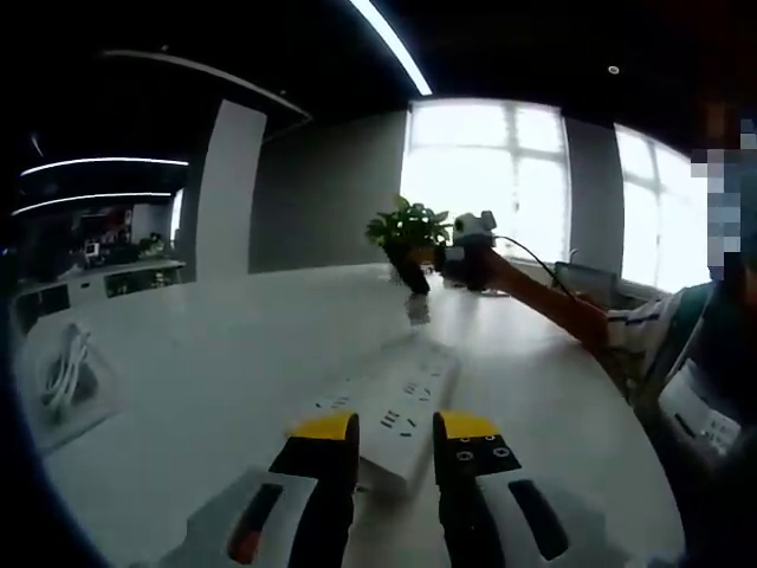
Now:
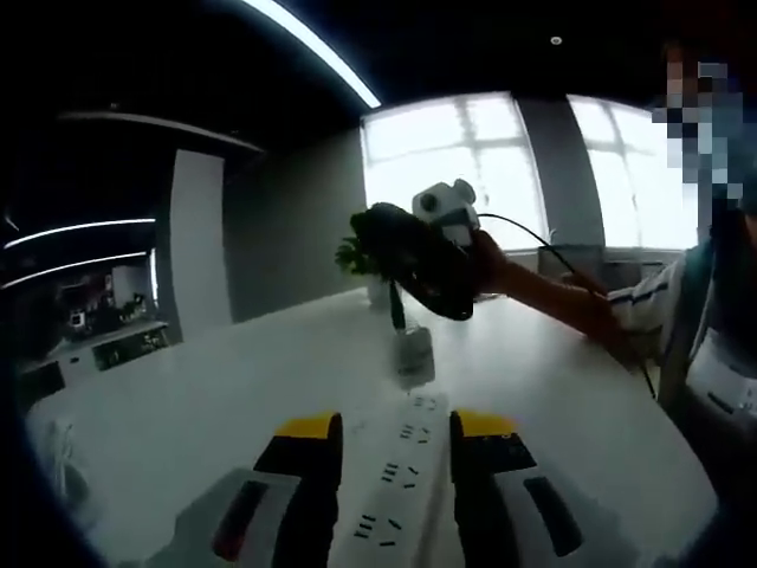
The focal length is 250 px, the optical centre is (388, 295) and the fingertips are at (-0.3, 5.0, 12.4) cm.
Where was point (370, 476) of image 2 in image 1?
[374, 418]
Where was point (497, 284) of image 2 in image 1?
[506, 286]
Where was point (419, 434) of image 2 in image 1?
[418, 392]
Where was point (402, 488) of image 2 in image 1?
[399, 436]
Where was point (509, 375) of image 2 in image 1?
[503, 360]
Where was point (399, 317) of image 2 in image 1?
[420, 285]
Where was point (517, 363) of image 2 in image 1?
[512, 352]
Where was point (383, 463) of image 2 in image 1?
[385, 410]
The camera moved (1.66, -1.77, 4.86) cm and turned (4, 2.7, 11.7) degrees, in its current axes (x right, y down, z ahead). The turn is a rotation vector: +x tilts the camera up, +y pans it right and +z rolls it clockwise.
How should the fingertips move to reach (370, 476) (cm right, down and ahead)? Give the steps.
Same point in image 1: (374, 418)
Lens distortion: too large to triangulate
Depth ≈ 15.8 cm
Right of the camera ≈ -1.4 cm
Down from the camera ≈ 14.2 cm
From the fingertips = (right, down, depth) - fingertips = (-1.4, 14.2, 15.8) - (-0.3, 5.0, 12.4) = (-1.1, 9.2, 3.4) cm
Between the fingers? no
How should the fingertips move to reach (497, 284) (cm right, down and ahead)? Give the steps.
Same point in image 1: (506, 286)
Lens distortion: small
Without the rotation = (506, 286) rotated by (-4, -2.7, -11.7) degrees = (489, 281)
Shift in x = 489 - 497 = -8 px, too small to triangulate
Depth ≈ 29.6 cm
Right of the camera ≈ 13.9 cm
Down from the camera ≈ -1.4 cm
From the fingertips = (right, down, depth) - fingertips = (13.9, -1.4, 29.6) - (-0.3, 5.0, 12.4) = (14.2, -6.4, 17.2) cm
Between the fingers? no
